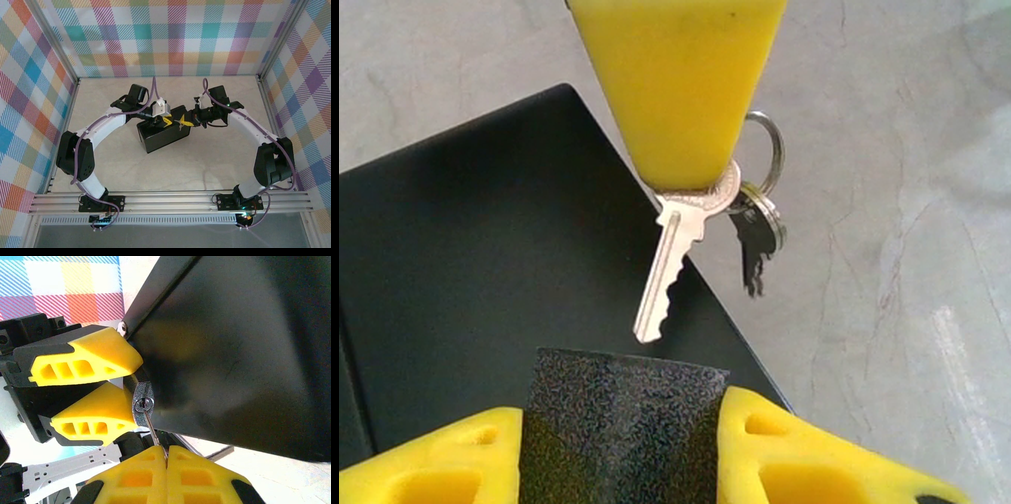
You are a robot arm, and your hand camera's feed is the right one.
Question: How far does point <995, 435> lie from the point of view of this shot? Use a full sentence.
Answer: In this image, the depth of point <995, 435> is roughly 27.6 centimetres.

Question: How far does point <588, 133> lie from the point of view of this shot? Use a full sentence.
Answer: In this image, the depth of point <588, 133> is roughly 13.9 centimetres.

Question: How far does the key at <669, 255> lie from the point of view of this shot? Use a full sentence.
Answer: In this image, the depth of the key at <669, 255> is roughly 10.4 centimetres.

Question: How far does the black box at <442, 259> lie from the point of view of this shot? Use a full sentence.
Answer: In this image, the depth of the black box at <442, 259> is roughly 12.0 centimetres.

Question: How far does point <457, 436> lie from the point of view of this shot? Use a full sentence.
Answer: In this image, the depth of point <457, 436> is roughly 7.6 centimetres.

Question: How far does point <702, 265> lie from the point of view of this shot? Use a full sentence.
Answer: In this image, the depth of point <702, 265> is roughly 31.9 centimetres.

